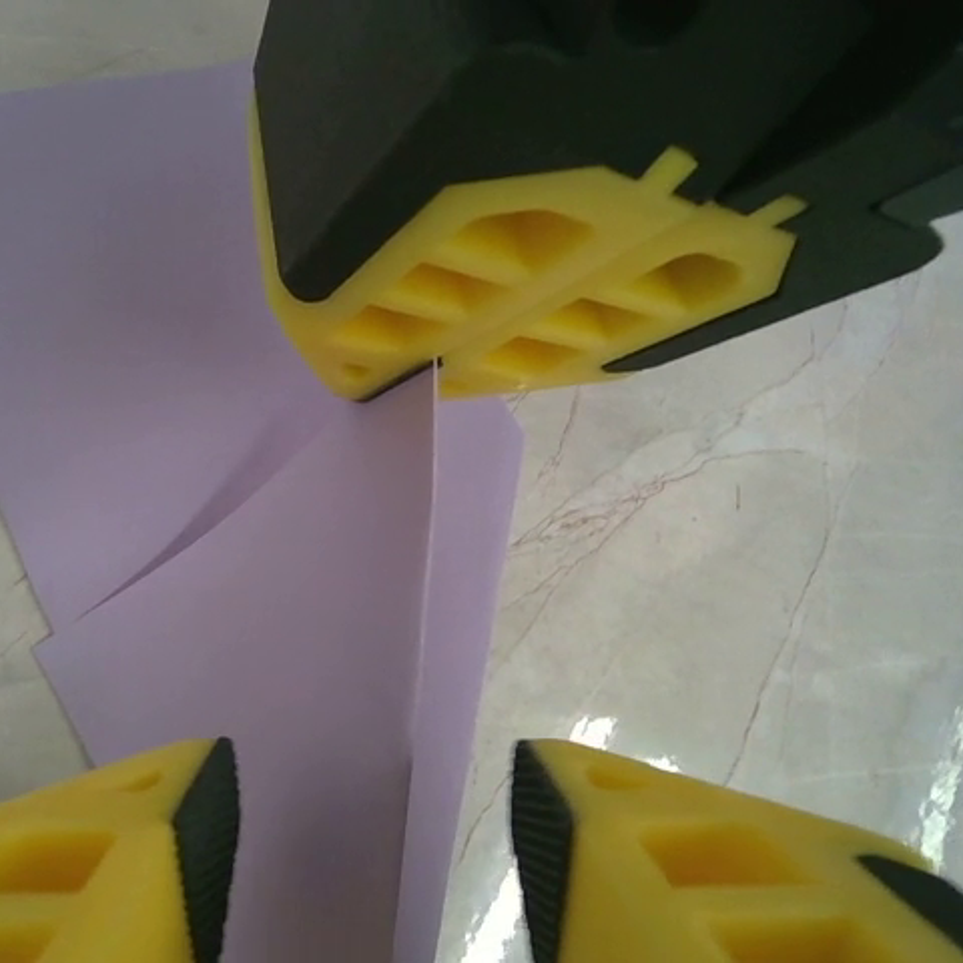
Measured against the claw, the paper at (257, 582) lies left.
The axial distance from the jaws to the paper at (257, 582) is 44 mm.
